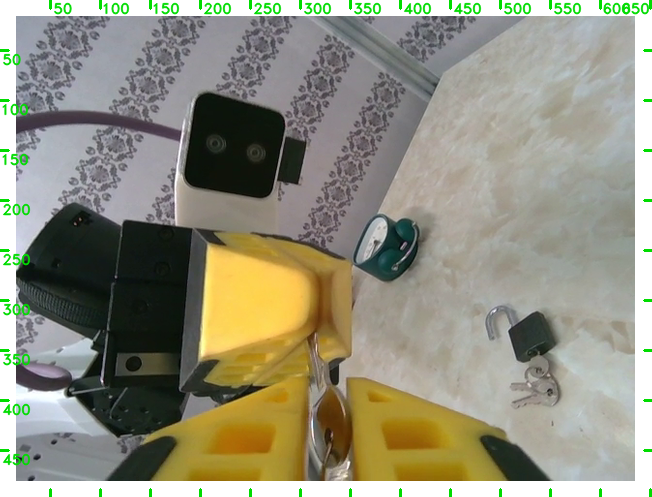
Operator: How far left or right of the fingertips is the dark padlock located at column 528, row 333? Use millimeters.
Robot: 158 mm right.
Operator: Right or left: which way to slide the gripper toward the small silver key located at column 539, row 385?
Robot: Right.
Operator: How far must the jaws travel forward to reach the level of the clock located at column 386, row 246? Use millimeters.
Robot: 394 mm.
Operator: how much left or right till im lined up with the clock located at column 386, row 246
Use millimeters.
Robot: 82 mm right.
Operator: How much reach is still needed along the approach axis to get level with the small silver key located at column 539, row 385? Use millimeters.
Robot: 136 mm.
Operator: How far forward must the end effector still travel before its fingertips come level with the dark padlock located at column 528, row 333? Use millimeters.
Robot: 168 mm.
